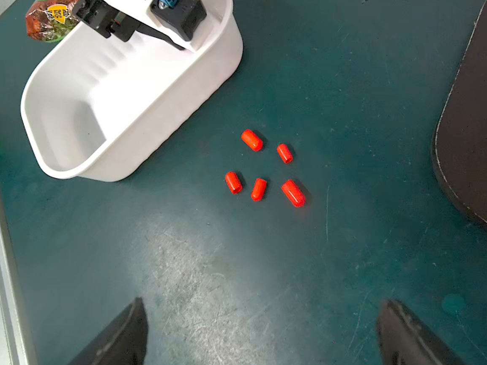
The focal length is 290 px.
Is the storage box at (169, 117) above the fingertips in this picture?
yes
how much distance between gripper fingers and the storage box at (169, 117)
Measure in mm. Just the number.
248
